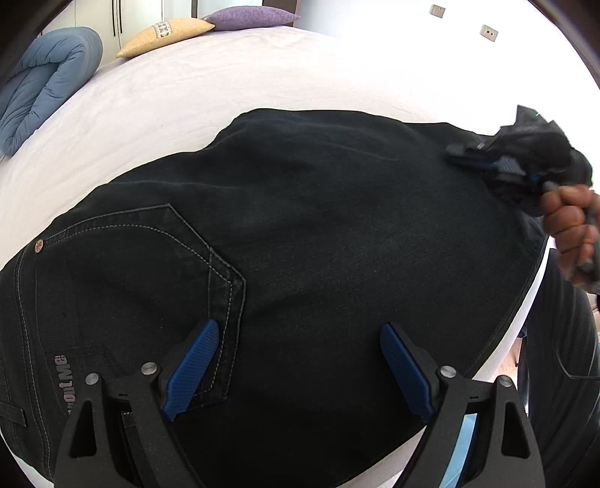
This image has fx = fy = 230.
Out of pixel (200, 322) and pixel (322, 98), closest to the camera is pixel (200, 322).
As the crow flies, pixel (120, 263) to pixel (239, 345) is 97 millimeters.
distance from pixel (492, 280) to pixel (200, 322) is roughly 206 millimeters
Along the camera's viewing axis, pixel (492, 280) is 135 millimeters out.
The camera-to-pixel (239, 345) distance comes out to 114 millimeters.
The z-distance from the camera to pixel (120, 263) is 118 millimeters.
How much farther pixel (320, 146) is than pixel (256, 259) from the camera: 29 millimeters.
